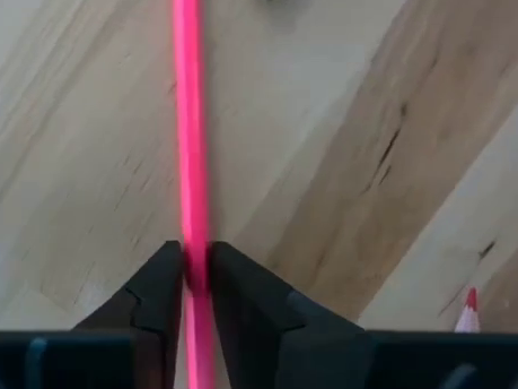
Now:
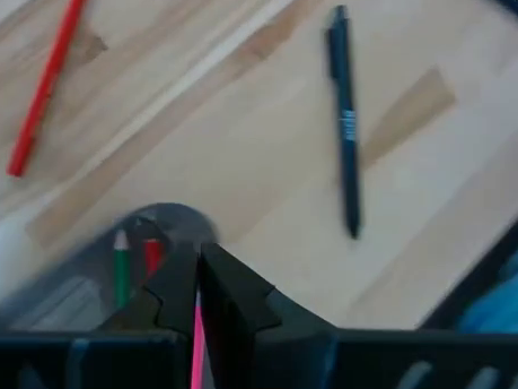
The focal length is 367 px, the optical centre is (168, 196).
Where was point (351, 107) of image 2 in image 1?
out of view
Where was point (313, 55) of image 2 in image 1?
out of view
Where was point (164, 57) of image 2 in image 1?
out of view
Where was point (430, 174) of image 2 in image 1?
out of view
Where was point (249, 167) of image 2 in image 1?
out of view
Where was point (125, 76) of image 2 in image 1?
out of view
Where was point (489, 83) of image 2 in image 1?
out of view
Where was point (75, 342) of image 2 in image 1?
on the gripper
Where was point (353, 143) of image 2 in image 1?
out of view
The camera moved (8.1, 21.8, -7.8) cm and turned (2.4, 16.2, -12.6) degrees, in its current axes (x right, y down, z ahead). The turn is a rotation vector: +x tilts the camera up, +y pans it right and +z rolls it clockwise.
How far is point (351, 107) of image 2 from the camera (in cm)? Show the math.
Same point in image 1: out of view, so can't triangulate
Estimated depth ≈ 22.8 cm
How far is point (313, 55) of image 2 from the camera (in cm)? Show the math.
Same point in image 1: out of view, so can't triangulate
Estimated depth ≈ 22.5 cm
